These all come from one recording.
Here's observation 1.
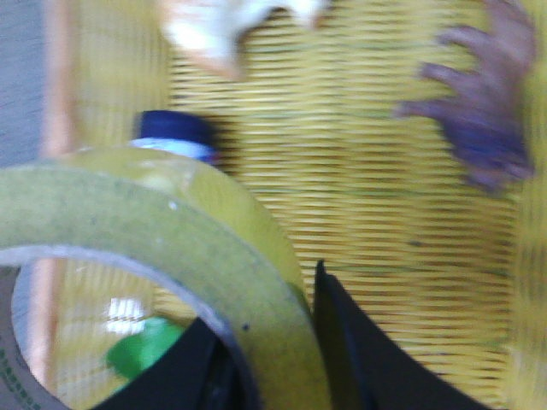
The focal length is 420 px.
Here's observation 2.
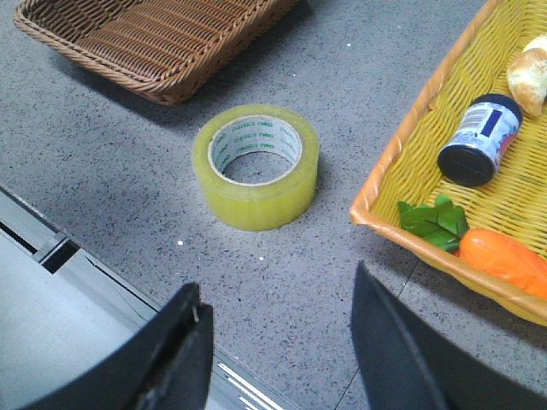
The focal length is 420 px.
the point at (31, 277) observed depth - 121 cm
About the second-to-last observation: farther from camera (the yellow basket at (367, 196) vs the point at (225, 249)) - the yellow basket at (367, 196)
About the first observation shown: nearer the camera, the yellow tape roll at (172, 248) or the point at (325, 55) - the yellow tape roll at (172, 248)
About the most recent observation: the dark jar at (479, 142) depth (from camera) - 34 cm
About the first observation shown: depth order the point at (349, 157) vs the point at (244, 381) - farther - the point at (349, 157)
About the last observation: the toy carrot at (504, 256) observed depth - 29 cm
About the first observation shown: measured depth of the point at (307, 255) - 26 cm
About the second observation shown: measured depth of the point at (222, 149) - 40 cm
